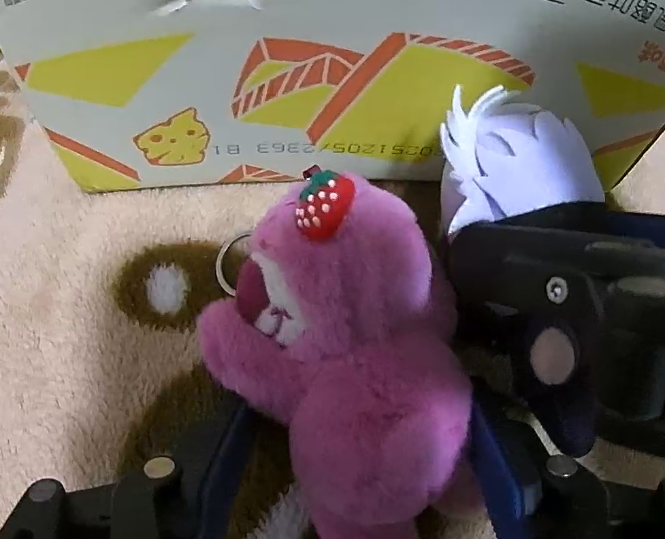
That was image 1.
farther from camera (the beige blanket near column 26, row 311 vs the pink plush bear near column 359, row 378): beige blanket
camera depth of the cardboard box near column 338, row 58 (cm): 10.7
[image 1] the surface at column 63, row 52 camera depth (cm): 9.0
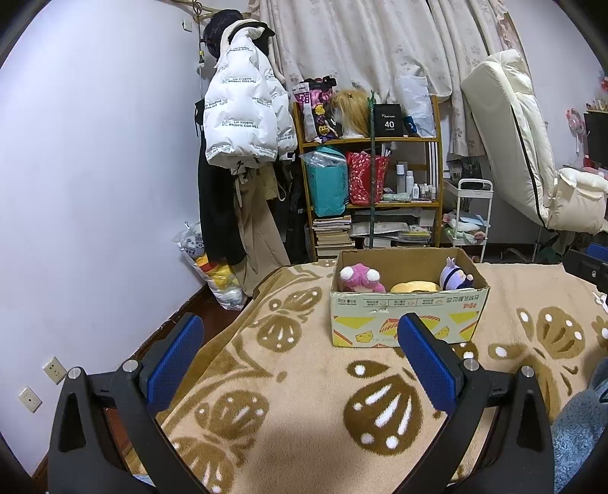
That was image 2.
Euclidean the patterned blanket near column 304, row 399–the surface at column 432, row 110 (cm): 121.5
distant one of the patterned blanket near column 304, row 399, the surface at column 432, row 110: surface at column 432, row 110
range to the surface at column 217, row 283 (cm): 113.9
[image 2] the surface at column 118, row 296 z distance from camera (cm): 76.7
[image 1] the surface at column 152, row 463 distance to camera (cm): 7.5
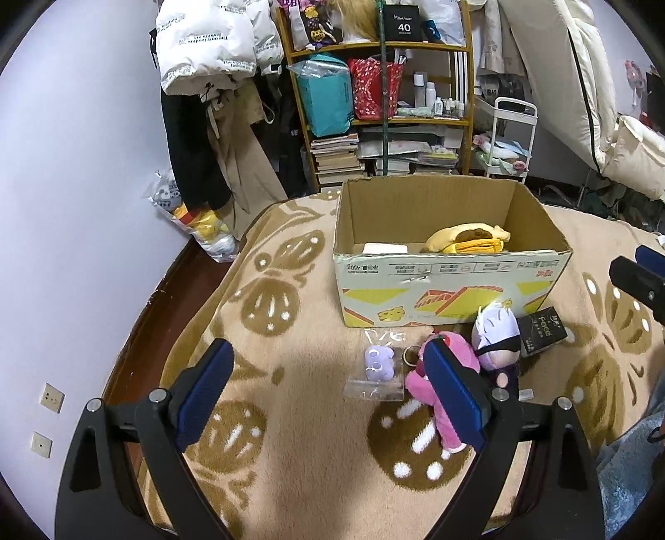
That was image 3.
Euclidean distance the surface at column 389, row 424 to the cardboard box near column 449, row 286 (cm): 14.3
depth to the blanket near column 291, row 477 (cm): 18.3
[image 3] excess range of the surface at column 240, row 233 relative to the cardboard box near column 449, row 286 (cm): 85.4
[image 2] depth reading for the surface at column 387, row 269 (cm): 42.9
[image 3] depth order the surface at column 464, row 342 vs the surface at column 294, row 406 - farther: surface at column 294, row 406
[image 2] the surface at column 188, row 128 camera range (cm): 107.3
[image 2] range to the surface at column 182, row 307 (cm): 111.7
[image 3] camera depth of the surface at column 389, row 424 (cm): 20.9
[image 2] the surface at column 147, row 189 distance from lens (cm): 89.5
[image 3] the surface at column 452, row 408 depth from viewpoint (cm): 7.6
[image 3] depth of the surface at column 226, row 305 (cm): 35.2
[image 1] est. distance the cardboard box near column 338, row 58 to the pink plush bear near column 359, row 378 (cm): 8.5
